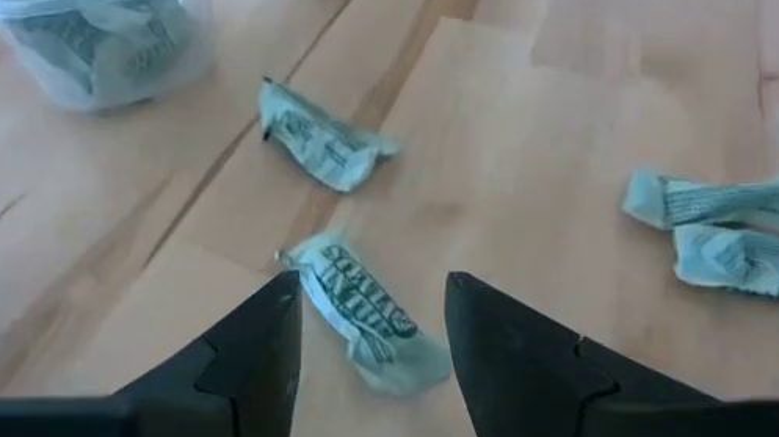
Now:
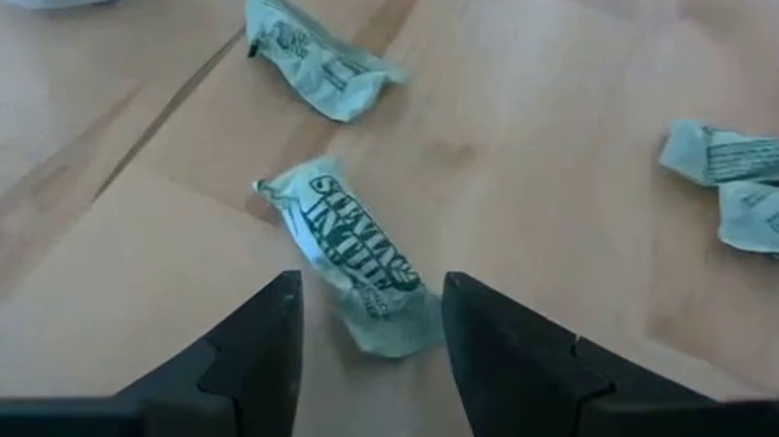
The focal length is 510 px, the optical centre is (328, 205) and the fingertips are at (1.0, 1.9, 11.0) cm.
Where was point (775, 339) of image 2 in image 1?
[728, 360]
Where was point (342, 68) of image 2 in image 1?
[342, 146]
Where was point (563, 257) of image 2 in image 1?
[539, 299]
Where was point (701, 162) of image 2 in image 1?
[659, 208]
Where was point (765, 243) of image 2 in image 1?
[715, 278]
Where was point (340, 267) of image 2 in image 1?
[350, 320]
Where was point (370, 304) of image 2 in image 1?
[376, 350]
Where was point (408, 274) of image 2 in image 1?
[406, 324]
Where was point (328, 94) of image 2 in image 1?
[331, 169]
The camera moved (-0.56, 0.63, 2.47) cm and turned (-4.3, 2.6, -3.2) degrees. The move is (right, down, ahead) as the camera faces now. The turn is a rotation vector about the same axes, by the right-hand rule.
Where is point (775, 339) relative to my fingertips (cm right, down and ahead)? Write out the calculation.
Match in image 1: (728, 360)
Lens distortion: small
Without the rotation = (728, 360) rotated by (4.3, -2.6, 3.2) degrees = (677, 335)
Disparity in x = 677 − 775 = -98 px
Pixels from centre = 677 − 328 = 349 px
Depth = (focal length × move right − pixels from centre × move ahead) / disparity = (510 × (-0.56) − 349 × 2.47) / (-98) = (-285.6 − 862.03) / (-98) = -1147.63 / (-98) = 11.7 cm
Right of the camera = (x − centre x) × depth / focal length = (775 − 328) × 11.7 / 510 = 10.3 cm
Down from the camera = (y − centre y) × depth / focal length = (339 − 205) × 11.7 / 510 = 3.1 cm
From the fingertips = (right, down, depth) − fingertips = (10.3, 3.1, 11.7) − (1.0, 1.9, 11.0) = (9.3, 1.2, 0.7) cm
Between the fingers? no
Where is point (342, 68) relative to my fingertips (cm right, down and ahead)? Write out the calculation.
Match in image 1: (342, 146)
Lens distortion: small
Without the rotation = (342, 146) rotated by (4.3, -2.6, 3.2) degrees = (323, 107)
Disparity in y = 107 − 68 = 39 px
Pixels from centre = 107 − 205 = -98 px
Depth = (focal length × move down − pixels from centre × move ahead) / disparity = (510 × 0.63 − (-98) × 2.47) / 39 = (321.3 − (-242.06)) / 39 = 563.36 / 39 = 14.4 cm
Right of the camera = (x − centre x) × depth / focal length = (342 − 328) × 14.4 / 510 = 0.4 cm
Down from the camera = (y − centre y) × depth / focal length = (68 − 205) × 14.4 / 510 = -3.9 cm
From the fingertips = (right, down, depth) − fingertips = (0.4, -3.9, 14.4) − (1.0, 1.9, 11.0) = (-0.6, -5.8, 3.4) cm
Between the fingers? no
